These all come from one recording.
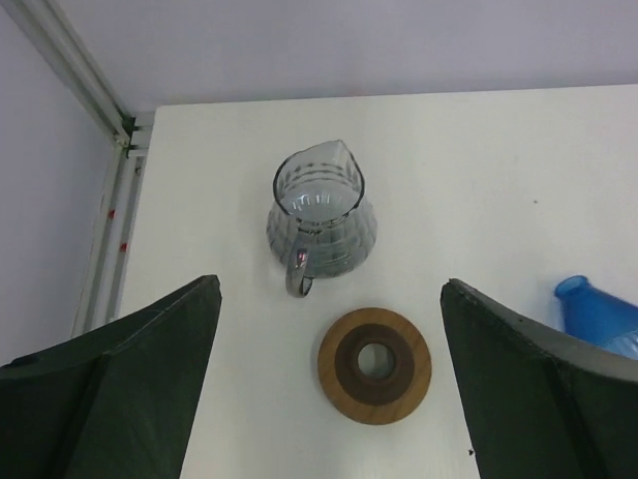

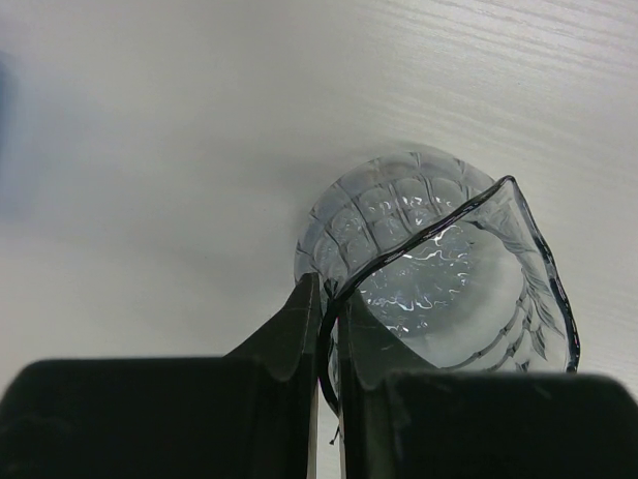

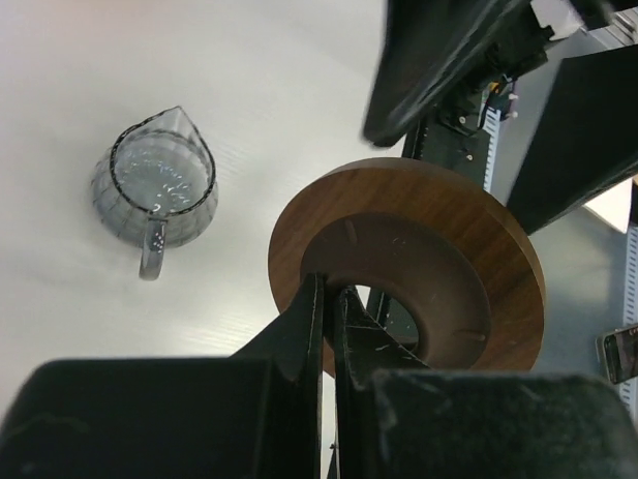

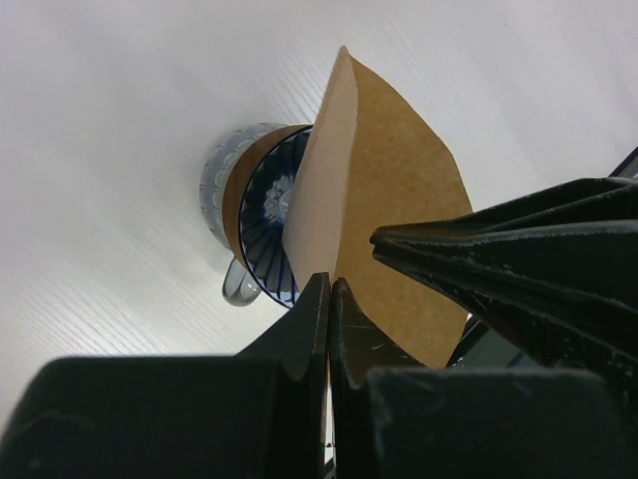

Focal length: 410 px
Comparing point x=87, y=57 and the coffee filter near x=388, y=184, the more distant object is point x=87, y=57.
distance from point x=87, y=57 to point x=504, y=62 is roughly 359 millimeters
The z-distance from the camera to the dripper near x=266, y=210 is 191 millimeters.
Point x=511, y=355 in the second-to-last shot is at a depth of 130 millimeters.
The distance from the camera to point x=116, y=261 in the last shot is 311 millimeters.
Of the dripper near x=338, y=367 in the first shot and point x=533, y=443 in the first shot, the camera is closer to point x=533, y=443 in the first shot.
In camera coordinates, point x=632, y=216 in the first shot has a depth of 403 millimeters.
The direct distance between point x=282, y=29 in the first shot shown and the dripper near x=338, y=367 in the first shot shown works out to 347 millimeters.
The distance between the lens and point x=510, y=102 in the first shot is 472 millimeters.
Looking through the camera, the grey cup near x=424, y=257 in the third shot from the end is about 183 millimeters away.
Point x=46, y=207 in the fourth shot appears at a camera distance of 289 millimeters.
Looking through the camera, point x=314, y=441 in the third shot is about 64 millimeters away.
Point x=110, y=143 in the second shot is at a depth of 195 millimeters.
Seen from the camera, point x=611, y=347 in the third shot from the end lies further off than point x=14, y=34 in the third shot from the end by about 29 millimeters.
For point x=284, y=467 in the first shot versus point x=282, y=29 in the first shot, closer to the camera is point x=284, y=467 in the first shot.
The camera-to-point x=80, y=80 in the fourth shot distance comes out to 281 millimeters.
